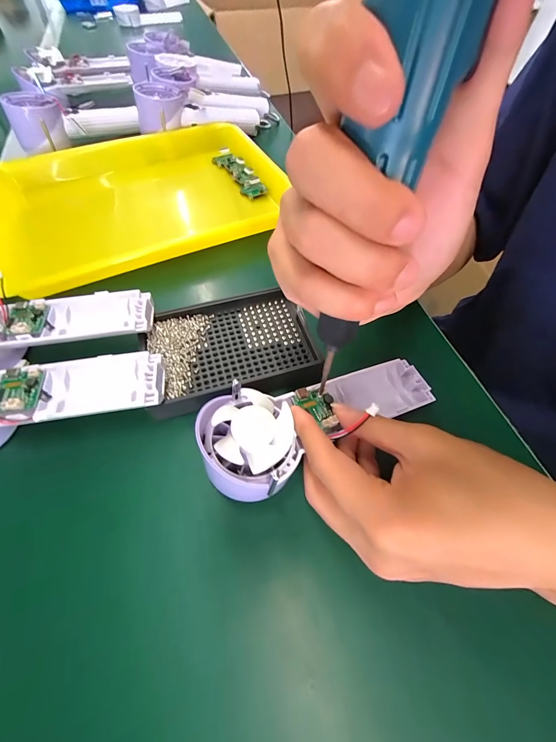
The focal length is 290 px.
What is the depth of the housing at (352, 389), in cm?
20.5
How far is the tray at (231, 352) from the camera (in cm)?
24.2
